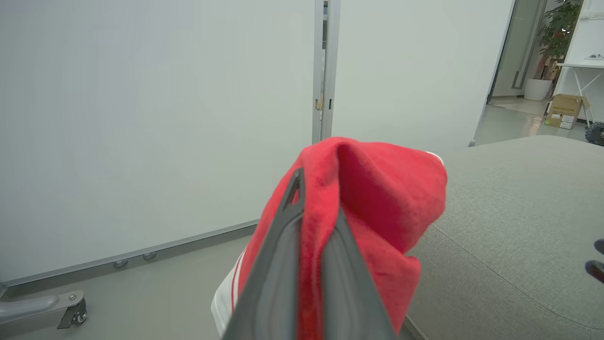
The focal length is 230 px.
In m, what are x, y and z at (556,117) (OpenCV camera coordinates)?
(2.926, -0.517, 2.518)

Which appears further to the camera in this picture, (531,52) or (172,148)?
(531,52)

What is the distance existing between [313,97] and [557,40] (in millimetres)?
5163

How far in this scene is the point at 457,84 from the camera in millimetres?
1038

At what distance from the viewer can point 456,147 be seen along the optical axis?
1.207 metres

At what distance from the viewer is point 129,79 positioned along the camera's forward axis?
0.542 meters

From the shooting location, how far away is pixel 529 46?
3608 mm

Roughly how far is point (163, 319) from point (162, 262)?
0.213 meters

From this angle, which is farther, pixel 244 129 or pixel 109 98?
pixel 244 129

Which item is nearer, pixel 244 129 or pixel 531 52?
pixel 244 129

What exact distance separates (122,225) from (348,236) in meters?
0.810

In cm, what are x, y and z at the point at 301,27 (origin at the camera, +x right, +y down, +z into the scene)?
(-0.2, -39.5, 67.2)

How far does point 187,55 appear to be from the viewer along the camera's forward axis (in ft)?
1.891

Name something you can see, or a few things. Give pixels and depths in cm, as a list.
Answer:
- seat [509,213]: 43.6 cm

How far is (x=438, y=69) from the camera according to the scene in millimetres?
955

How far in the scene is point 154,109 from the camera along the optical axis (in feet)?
1.930

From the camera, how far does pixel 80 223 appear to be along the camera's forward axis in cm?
60.5

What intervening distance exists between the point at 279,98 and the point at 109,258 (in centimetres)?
70.9
